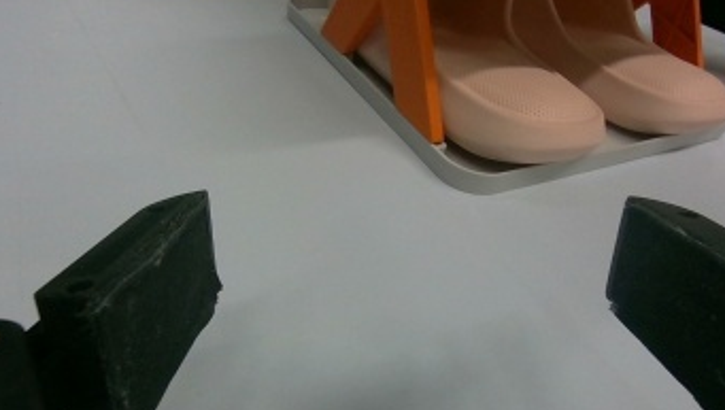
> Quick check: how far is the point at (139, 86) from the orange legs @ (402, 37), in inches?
5.9 in
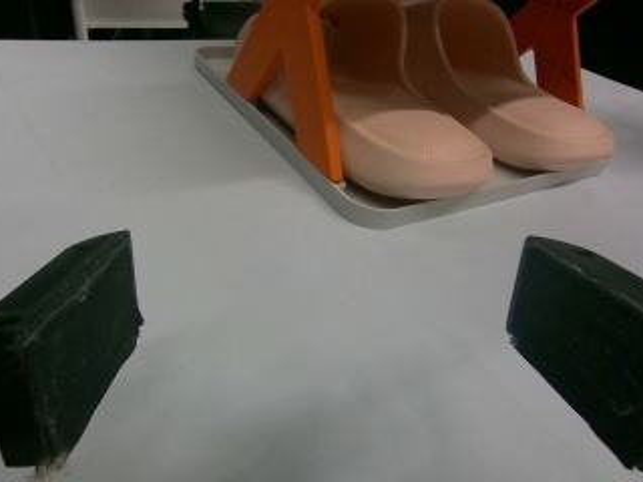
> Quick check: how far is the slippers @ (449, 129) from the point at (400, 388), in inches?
5.9 in
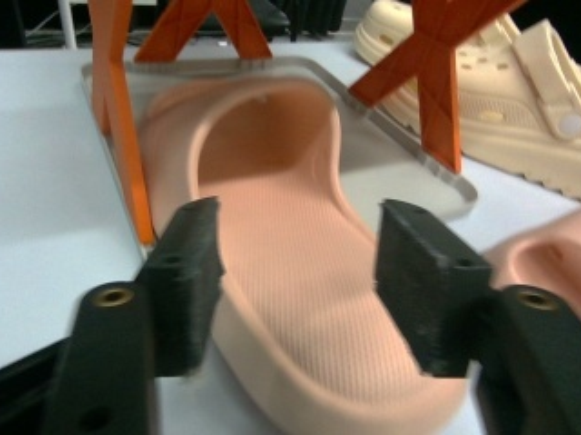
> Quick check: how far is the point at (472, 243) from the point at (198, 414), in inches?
8.1 in
